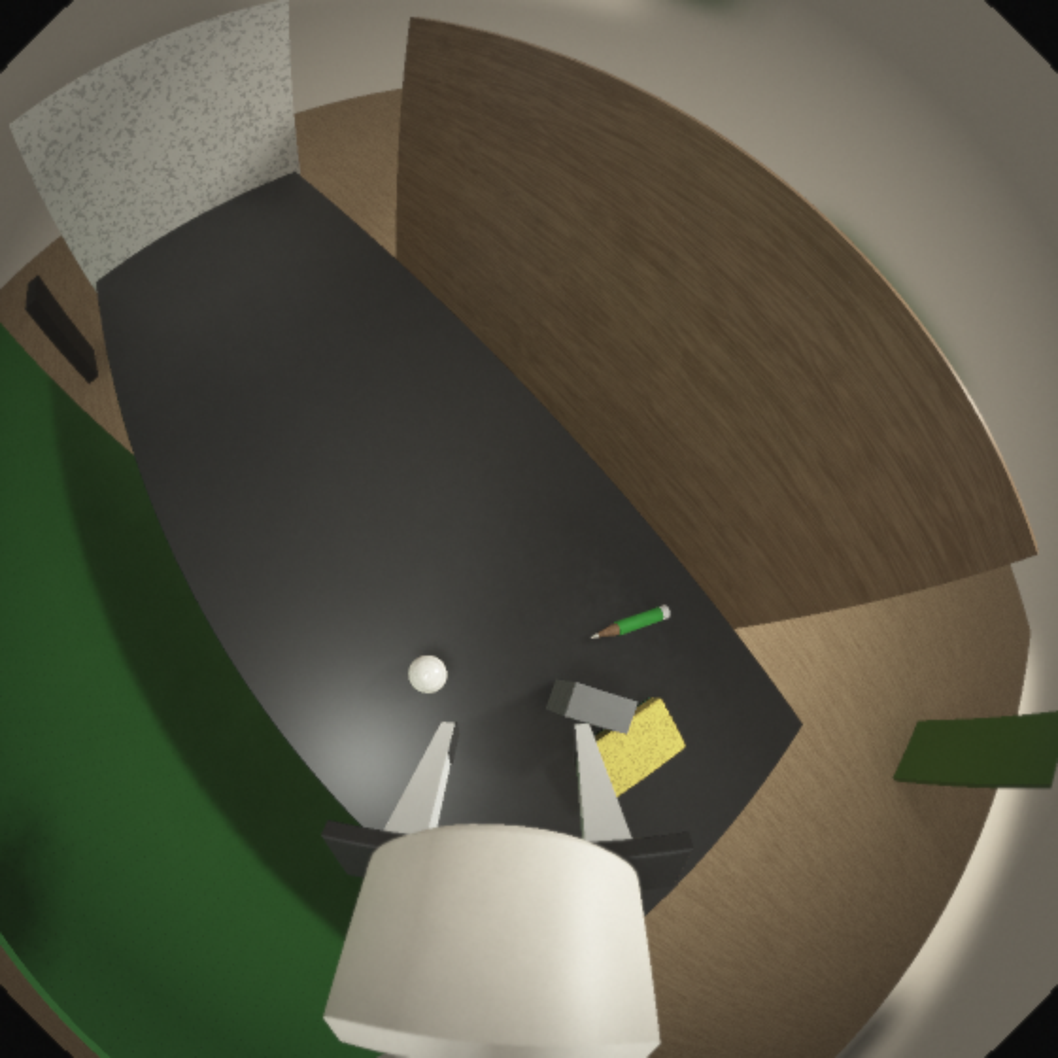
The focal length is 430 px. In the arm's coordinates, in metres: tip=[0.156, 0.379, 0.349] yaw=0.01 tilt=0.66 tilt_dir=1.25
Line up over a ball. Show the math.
Ball: at (427, 673)
Going straight down, the gripper lands at: (458, 680)
Gap right in the image ≈ -0.033 m
Gap up in the image ≈ 0.008 m
Image right, in the arm's axes = (cos(yaw), sin(yaw)) = (cos(0.01), sin(0.01)) = (1.000, 0.010)
Image up, in the arm's axes = (-sin(yaw), cos(yaw)) = (-0.010, 1.000)
Move = gap right × image right + gap up × image up = -0.033 × (1.000, 0.010) + 0.008 × (-0.010, 1.000) = (-0.033, 0.008) m
Target = tip + move = (0.156, 0.379) + (-0.033, 0.008) = (0.123, 0.387) m
Distance to move = √((-0.033)² + 0.008²) = 0.034 m
Already lined up (within 0.02 m)? 0.034 ≥ 0.02, so no
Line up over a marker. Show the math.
Marker: at (635, 622)
Going straight down, the gripper lands at: (458, 680)
Gap right in the image ≈ 0.202 m
Gap up in the image ≈ 0.065 m
Image right, in the arm's axes = (cos(yaw), sin(yaw)) = (cos(0.01), sin(0.01)) = (1.000, 0.010)
Image up, in the arm's axes = (-sin(yaw), cos(yaw)) = (-0.010, 1.000)
Move = gap right × image right + gap up × image up = 0.202 × (1.000, 0.010) + 0.065 × (-0.010, 1.000) = (0.201, 0.067) m
Target = tip + move = (0.156, 0.379) + (0.201, 0.067) = (0.357, 0.446) m
Distance to move = √(0.201² + 0.067²) = 0.212 m
Already lined up (within 0.02 m)? 0.212 ≥ 0.02, so no
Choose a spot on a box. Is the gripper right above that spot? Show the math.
Box: at (592, 705)
Going straight down, the gripper lands at: (458, 680)
Gap right in the image ≈ 0.126 m
Gap up in the image ≈ -0.022 m
Image right, in the arm's axes = (cos(yaw), sin(yaw)) = (cos(0.01), sin(0.01)) = (1.000, 0.010)
Image up, in the arm's axes = (-sin(yaw), cos(yaw)) = (-0.010, 1.000)
Move = gap right × image right + gap up × image up = 0.126 × (1.000, 0.010) + (-0.022) × (-0.010, 1.000) = (0.126, -0.021) m
Target = tip + move = (0.156, 0.379) + (0.126, -0.021) = (0.282, 0.358) m
Distance to move = √(0.126² + (-0.021)²) = 0.128 m
Lined up (within 0.02 m)? 0.128 ≥ 0.02, so no
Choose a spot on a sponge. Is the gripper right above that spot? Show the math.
Sponge: at (639, 745)
Going straight down, the gripper lands at: (458, 680)
Gap right in the image ≈ 0.198 m
Gap up in the image ≈ -0.078 m
Image right, in the arm's axes = (cos(yaw), sin(yaw)) = (cos(0.01), sin(0.01)) = (1.000, 0.010)
Image up, in the arm's axes = (-sin(yaw), cos(yaw)) = (-0.010, 1.000)
Move = gap right × image right + gap up × image up = 0.198 × (1.000, 0.010) + (-0.078) × (-0.010, 1.000) = (0.199, -0.076) m
Target = tip + move = (0.156, 0.379) + (0.199, -0.076) = (0.355, 0.303) m
Distance to move = √(0.199² + (-0.076)²) = 0.213 m
Lined up (within 0.02 m)? 0.213 ≥ 0.02, so no
